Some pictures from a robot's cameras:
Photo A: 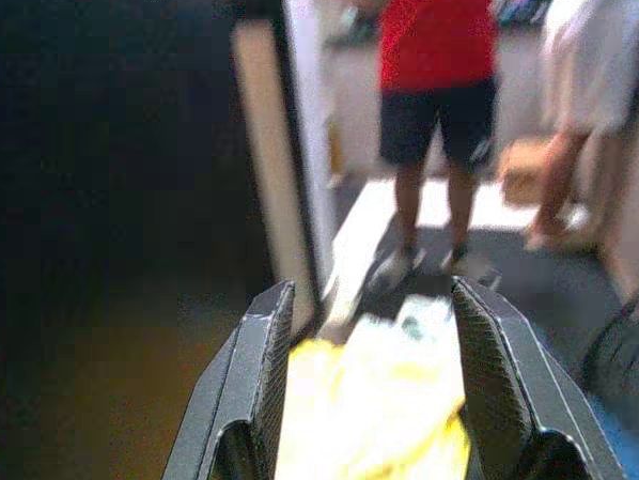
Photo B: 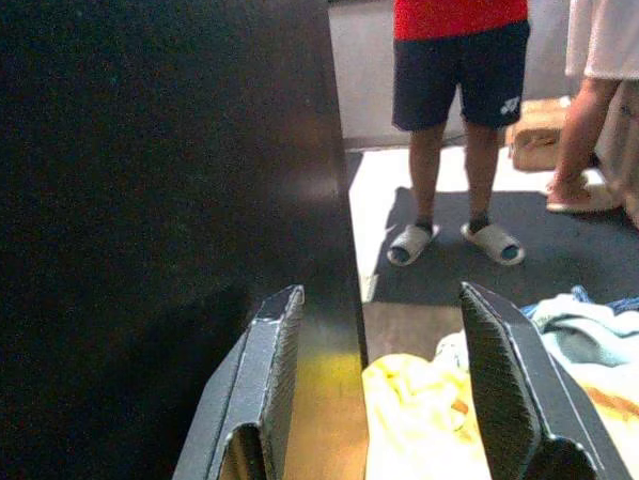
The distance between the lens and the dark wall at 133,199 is 9.0cm.
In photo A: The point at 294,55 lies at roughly 106.9cm from the camera.
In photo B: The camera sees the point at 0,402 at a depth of 6.7cm.
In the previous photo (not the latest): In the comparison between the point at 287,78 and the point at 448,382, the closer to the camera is the point at 448,382.
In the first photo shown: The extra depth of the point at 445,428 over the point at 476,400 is 27.9cm.
